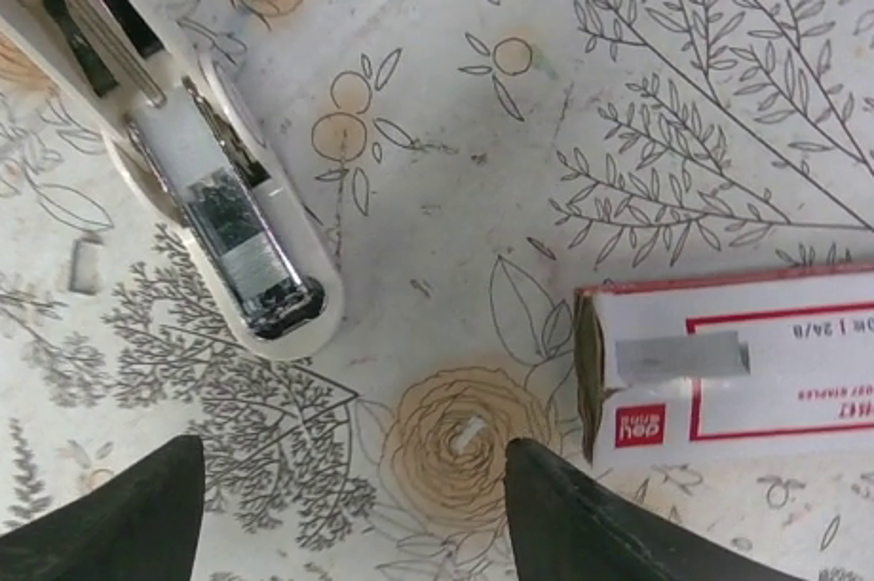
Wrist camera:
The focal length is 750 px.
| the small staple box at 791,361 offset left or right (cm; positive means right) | +8.7 |
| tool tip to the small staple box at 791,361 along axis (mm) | 13 |
